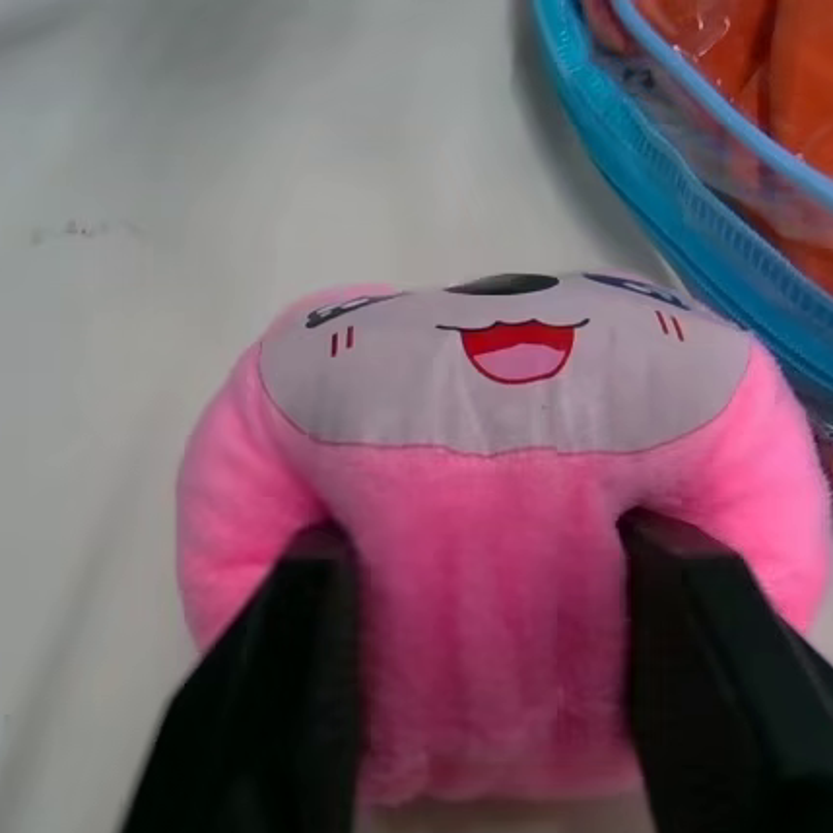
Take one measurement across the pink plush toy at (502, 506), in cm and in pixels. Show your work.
Real size ≈ 6.5 cm
Edges: (494, 278), (513, 796)
Size in the image = √((513 − 494)² + (796 − 278)²) = 518 px
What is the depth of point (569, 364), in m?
0.086
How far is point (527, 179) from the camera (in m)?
0.178
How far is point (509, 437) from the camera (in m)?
0.081
